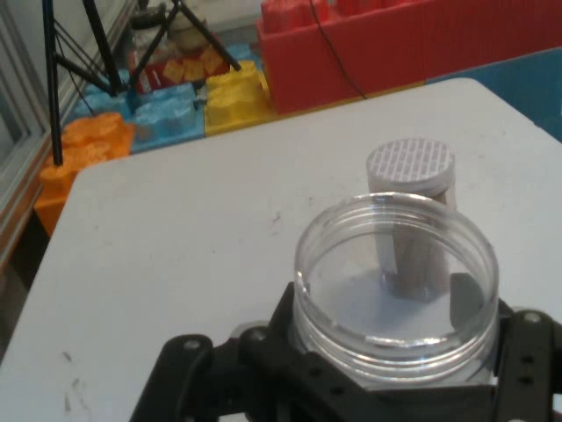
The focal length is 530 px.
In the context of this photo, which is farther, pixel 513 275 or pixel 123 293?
pixel 123 293

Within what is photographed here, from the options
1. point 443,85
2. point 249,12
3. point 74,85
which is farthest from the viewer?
point 249,12

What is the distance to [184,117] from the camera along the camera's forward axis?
1.009 meters

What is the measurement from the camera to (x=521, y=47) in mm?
1020

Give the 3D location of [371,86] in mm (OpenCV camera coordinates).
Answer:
(166, -232, 1008)

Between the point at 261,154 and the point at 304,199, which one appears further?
the point at 261,154

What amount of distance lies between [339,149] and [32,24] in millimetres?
823

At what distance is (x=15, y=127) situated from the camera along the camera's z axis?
1.006 m

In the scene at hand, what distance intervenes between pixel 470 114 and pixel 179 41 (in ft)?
2.248

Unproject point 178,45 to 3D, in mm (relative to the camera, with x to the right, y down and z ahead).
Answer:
(-223, -349, 1135)

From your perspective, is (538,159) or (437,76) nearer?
(538,159)

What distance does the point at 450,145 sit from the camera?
0.626m

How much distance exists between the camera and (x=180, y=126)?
1.002 meters

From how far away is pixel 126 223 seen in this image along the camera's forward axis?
1.994 feet

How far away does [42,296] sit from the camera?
0.524 m

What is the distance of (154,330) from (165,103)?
2.244ft

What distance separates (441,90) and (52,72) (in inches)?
23.97

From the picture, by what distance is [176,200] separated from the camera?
63.3 cm

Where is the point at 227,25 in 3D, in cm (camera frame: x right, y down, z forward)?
(-14.1, -46.1, 134.0)

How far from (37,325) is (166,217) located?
176mm

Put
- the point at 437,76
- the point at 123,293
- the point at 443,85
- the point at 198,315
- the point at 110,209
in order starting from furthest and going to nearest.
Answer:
the point at 437,76 > the point at 443,85 > the point at 110,209 > the point at 123,293 > the point at 198,315

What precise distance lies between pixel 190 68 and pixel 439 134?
25.65 inches

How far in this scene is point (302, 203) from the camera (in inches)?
22.88
